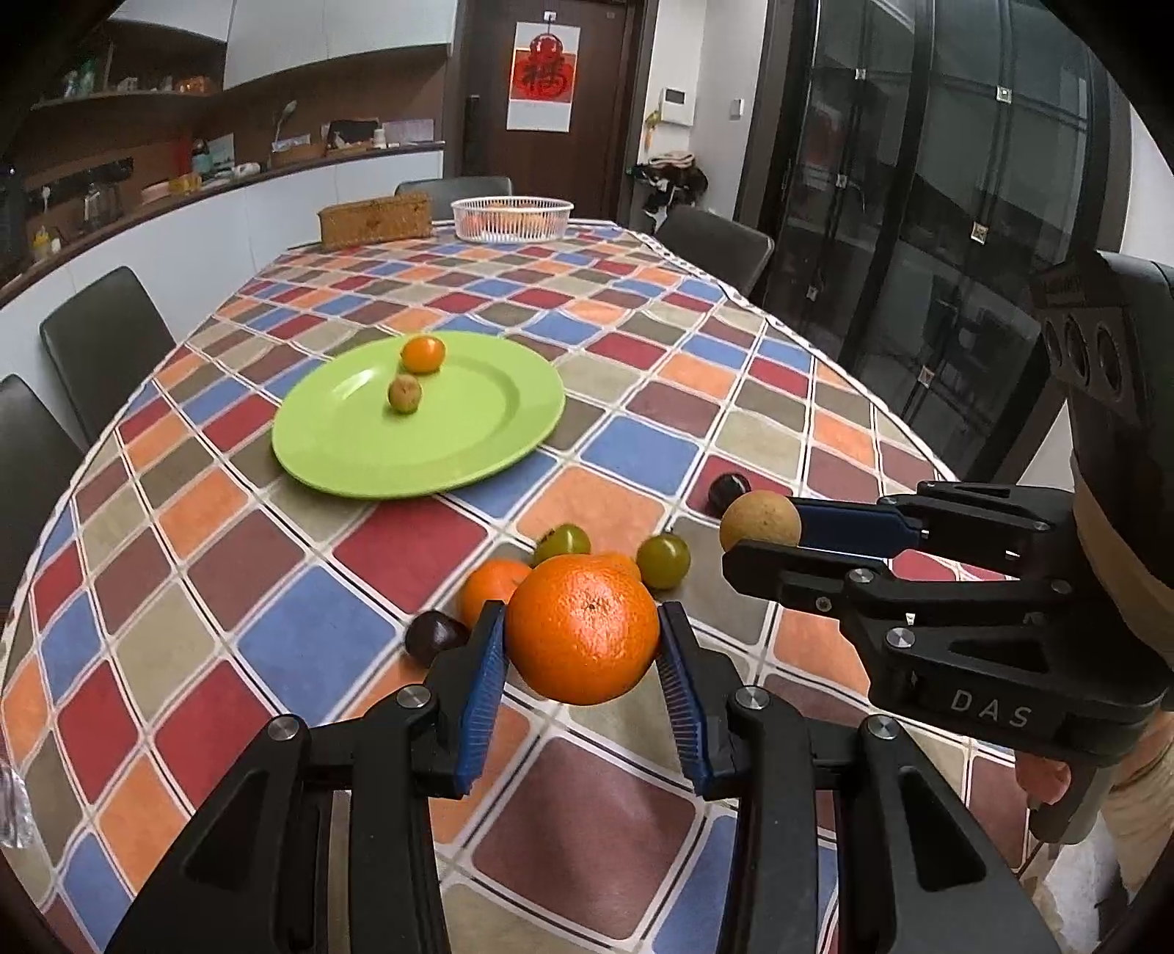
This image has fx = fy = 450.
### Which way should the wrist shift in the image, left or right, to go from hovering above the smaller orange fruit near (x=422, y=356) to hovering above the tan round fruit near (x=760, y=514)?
Right

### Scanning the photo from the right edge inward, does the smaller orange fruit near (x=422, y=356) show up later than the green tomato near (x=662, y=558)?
Yes

